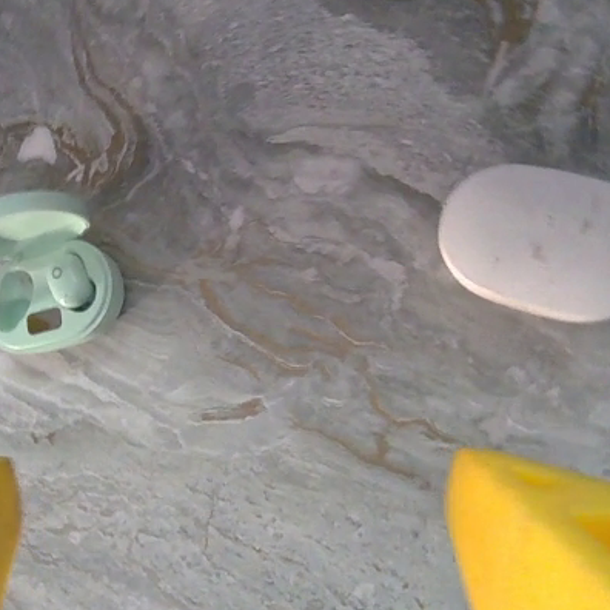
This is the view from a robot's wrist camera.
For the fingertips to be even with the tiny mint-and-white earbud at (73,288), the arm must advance 0.128 m.
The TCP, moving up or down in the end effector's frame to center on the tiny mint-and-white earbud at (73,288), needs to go 0.035 m down.
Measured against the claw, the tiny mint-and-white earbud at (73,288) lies left.
